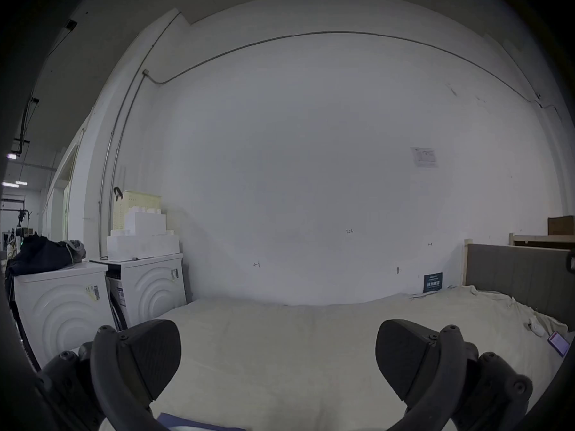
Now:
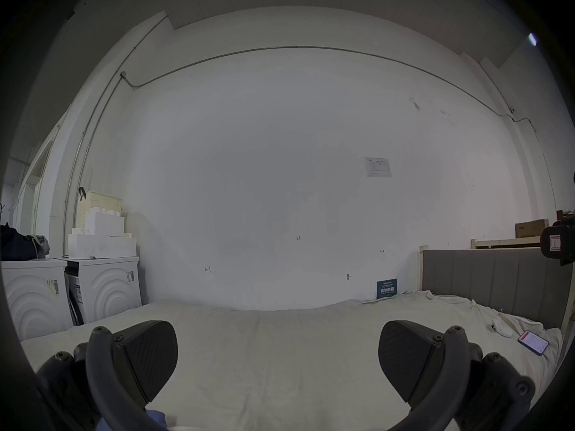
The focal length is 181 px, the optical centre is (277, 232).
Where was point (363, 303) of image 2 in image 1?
[412, 297]
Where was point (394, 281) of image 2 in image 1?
[440, 275]
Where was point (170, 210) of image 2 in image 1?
[214, 205]
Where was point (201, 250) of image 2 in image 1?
[249, 245]
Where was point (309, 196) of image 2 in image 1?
[359, 188]
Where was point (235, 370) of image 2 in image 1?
[303, 372]
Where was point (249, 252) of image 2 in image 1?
[300, 246]
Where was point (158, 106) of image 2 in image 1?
[188, 100]
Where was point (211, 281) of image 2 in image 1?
[260, 276]
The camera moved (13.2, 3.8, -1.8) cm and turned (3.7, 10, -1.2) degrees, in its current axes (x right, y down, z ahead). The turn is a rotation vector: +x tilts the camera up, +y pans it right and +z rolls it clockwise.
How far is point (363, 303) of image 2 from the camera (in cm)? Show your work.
In image 1: (412, 297)
Lens distortion: too large to triangulate
Estimated depth ≈ 104.4 cm
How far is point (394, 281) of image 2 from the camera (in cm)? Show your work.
In image 1: (440, 275)
Lens distortion: too large to triangulate
Estimated depth ≈ 113.9 cm
